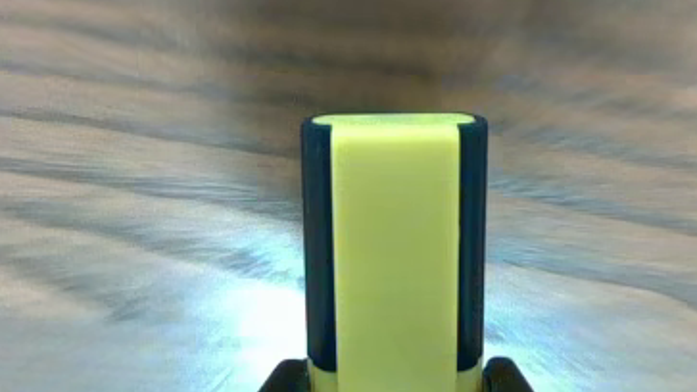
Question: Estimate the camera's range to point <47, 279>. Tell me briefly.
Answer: I'd estimate 5.9 inches.

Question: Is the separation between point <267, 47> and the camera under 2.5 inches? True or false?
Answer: false

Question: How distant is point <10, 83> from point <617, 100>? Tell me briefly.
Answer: About 5.2 inches apart.

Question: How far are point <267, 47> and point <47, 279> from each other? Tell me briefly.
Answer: The distance is about 3.0 inches.

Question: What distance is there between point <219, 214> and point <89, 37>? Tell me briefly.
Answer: Approximately 1.8 inches.

